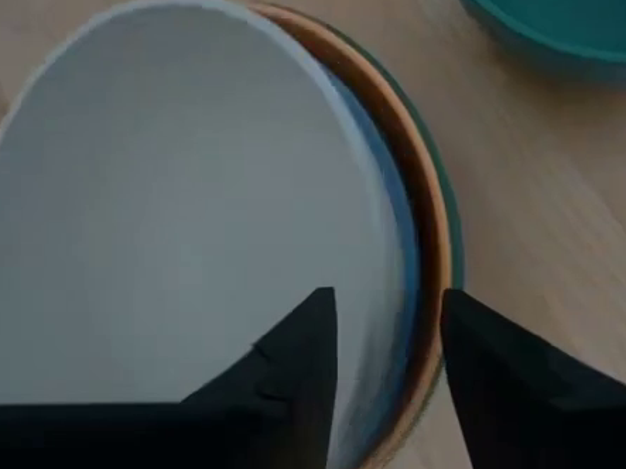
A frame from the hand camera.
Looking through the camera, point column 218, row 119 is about 0.162 m away.
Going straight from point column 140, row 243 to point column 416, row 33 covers 0.160 m.
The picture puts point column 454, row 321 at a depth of 0.087 m.
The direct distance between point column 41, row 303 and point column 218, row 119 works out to 0.091 m.
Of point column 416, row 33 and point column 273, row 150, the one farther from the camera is point column 416, row 33.
